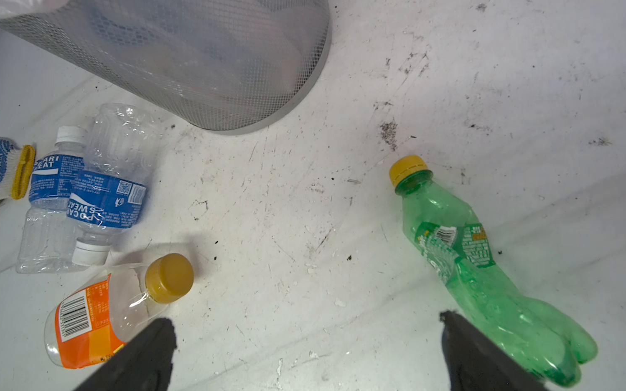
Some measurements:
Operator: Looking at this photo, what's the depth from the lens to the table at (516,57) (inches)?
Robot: Its depth is about 9.6 in.
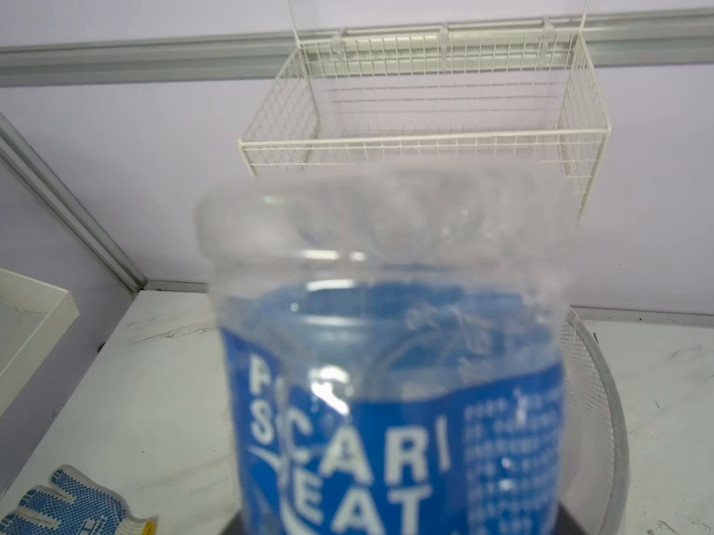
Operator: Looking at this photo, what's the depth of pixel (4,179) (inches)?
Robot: Its depth is about 24.4 in.
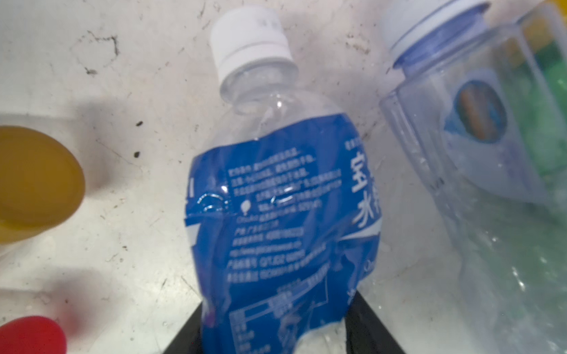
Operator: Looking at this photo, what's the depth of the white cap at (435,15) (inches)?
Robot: Its depth is about 3.0 in.
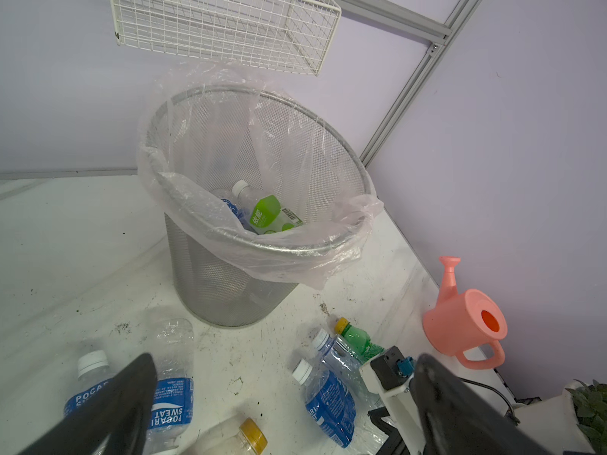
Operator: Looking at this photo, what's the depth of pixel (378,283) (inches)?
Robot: Its depth is about 24.7 in.
